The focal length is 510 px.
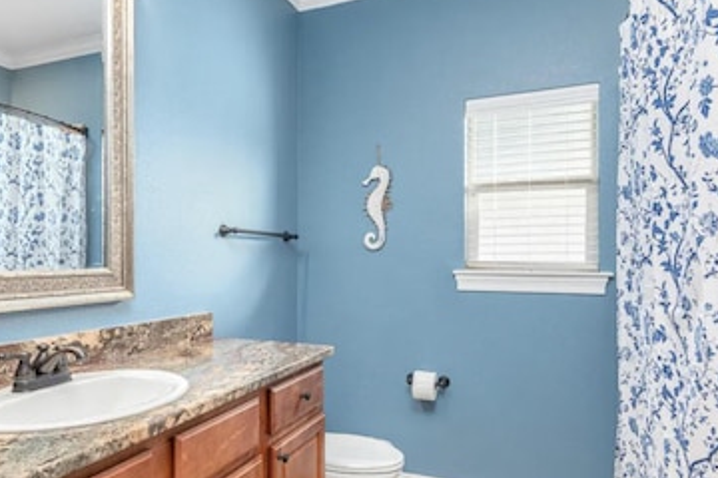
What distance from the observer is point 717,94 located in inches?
51.4

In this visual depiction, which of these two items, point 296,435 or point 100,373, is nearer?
point 100,373

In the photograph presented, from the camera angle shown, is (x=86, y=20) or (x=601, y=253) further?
(x=601, y=253)

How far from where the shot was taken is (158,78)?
1.79 metres

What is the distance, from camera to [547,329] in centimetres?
244

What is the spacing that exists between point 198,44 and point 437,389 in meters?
1.90

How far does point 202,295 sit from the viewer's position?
1997 mm

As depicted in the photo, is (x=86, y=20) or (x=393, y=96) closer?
(x=86, y=20)

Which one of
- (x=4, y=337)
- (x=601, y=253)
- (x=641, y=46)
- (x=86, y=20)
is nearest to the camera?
(x=4, y=337)

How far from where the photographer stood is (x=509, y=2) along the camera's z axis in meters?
2.58

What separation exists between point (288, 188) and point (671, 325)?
1.85m

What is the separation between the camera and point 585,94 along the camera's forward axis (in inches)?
96.4

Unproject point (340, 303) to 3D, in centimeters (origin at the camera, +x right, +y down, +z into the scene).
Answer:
(-12, 36, 278)

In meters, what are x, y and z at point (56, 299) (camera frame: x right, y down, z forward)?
(-0.85, 0.17, 1.35)

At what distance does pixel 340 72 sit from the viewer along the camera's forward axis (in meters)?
2.85

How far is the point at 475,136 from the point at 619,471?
1.61 meters

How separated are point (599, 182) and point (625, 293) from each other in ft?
1.89

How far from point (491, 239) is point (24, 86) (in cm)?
202

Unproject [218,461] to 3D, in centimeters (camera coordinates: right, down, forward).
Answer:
(-34, 54, 118)

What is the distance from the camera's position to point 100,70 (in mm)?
1547

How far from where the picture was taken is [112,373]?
4.28 feet

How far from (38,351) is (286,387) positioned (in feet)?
2.24

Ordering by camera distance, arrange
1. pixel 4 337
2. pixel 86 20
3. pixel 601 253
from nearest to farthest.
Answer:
pixel 4 337 → pixel 86 20 → pixel 601 253
